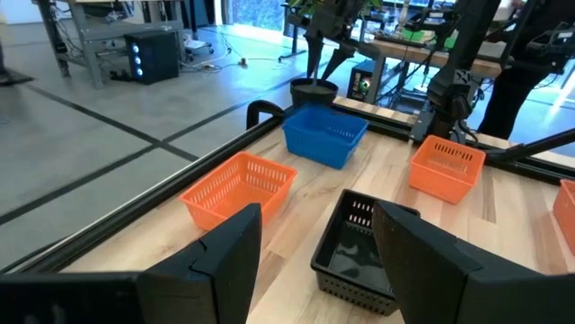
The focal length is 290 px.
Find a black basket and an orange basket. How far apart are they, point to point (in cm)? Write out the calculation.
Black basket: pixel (346, 264), depth ≈ 38.9 cm
Orange basket: pixel (250, 180), depth ≈ 52.0 cm
Difference across the image ≈ 18.0 cm
Depth difference = 52.0 − 38.9 = 13.1 cm
Straight-line distance = √(difference across the image² + depth difference²) = √(18.0² + 13.1²) = 22.3 cm
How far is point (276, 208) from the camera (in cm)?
45.6
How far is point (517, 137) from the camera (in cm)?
264.1
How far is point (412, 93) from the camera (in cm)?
277.2
